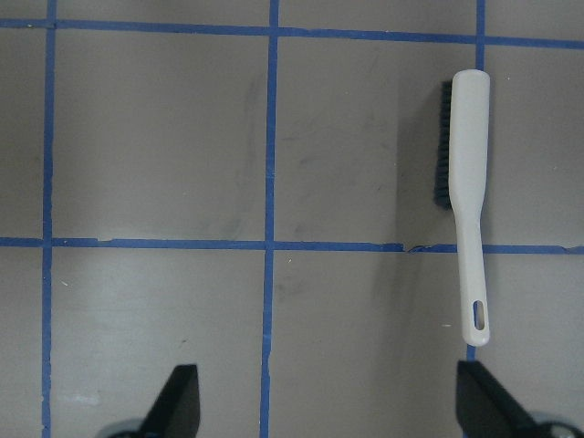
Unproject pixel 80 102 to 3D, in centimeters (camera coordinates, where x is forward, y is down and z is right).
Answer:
(46.2, -12.5, -23.8)

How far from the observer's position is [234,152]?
47.4 centimetres

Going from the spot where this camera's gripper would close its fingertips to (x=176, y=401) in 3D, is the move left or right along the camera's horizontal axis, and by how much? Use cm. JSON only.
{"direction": "left", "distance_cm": 4.5}

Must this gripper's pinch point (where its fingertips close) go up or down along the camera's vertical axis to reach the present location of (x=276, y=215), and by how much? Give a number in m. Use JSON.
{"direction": "up", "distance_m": 0.060}

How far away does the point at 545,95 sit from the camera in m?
0.489

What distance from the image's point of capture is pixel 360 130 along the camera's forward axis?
0.480 meters

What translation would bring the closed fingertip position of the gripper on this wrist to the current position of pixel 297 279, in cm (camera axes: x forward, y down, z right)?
(32.2, 1.2, -1.0)

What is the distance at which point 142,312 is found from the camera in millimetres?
474

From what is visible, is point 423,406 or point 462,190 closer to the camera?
point 462,190

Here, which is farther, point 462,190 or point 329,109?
point 329,109

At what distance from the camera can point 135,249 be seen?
0.471 meters

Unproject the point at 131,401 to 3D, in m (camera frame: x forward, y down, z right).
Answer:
(0.476, 0.209, -0.188)

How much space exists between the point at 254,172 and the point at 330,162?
0.088 meters

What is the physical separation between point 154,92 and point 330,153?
0.207m

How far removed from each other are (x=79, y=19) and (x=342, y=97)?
0.988ft

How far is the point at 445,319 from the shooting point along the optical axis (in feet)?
1.612

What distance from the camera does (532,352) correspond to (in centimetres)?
49.8

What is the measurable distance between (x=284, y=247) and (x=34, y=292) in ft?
0.925

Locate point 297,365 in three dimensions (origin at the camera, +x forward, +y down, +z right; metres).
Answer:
(0.484, 0.172, 0.000)

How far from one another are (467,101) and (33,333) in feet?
1.747

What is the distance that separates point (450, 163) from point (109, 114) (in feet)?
1.218

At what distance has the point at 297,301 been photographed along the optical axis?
1.582ft

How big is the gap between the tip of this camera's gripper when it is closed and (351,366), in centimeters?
35.1

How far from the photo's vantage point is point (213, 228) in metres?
0.475

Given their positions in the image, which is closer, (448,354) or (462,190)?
(462,190)
